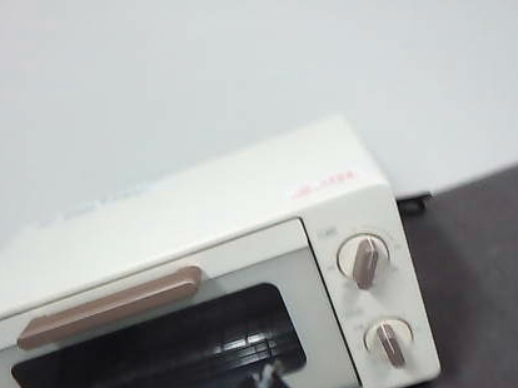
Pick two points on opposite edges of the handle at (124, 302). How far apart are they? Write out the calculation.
Actual size ≈ 13.4 cm
Edge pixels: (18, 339), (200, 277)
Apparent size = √((200 − 18)² + (339 − 277)²) = 192 px
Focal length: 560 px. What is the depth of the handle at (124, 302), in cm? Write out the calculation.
Depth = focal length × actual size / apparent size = 560 × 13.4 / 192 = 39.1 cm
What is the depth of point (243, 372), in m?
0.452
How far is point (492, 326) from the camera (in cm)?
52.3
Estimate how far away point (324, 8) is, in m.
0.680
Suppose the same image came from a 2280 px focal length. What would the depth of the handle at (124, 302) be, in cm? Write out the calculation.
Depth = focal length × actual size / apparent size = 2280 × 13.4 / 192 = 159.1 cm
